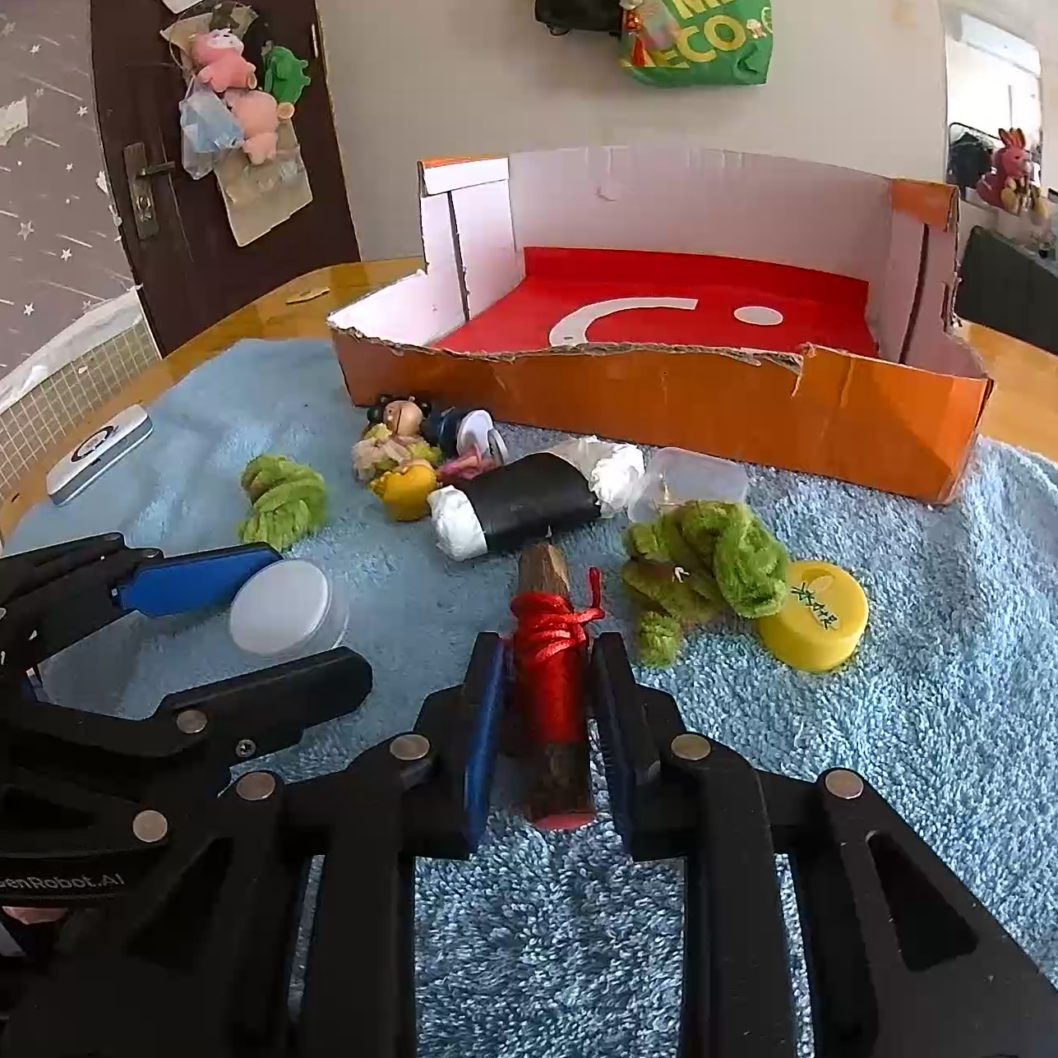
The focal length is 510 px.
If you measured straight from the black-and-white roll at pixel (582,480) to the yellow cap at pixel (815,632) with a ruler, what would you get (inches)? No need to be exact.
approximately 3 inches
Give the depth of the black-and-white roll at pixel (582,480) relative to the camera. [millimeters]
approximately 152 millimeters
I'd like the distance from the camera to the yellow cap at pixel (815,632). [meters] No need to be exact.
approximately 0.11 meters
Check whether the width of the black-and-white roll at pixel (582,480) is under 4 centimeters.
yep
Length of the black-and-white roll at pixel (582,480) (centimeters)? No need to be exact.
approximately 7 centimeters
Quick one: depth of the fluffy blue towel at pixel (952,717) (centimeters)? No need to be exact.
approximately 9 centimeters
